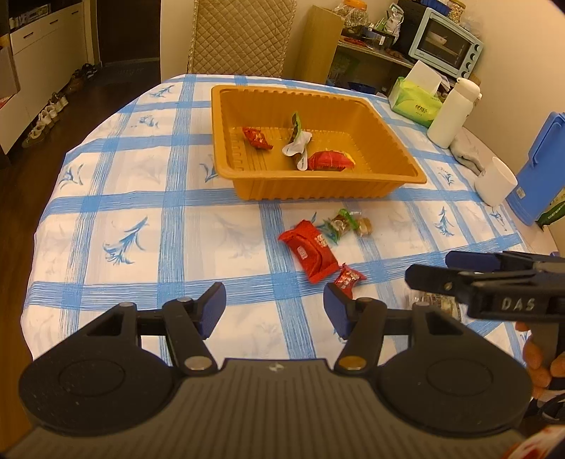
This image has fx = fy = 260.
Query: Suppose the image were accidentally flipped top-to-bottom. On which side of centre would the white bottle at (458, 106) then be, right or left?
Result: Right
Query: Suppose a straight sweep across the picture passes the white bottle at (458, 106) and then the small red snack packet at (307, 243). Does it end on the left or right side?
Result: Left
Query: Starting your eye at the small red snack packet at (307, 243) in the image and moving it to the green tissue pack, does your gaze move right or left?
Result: Right
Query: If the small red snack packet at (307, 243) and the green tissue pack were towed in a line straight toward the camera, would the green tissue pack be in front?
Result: No
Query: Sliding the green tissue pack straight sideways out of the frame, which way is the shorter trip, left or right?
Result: Right
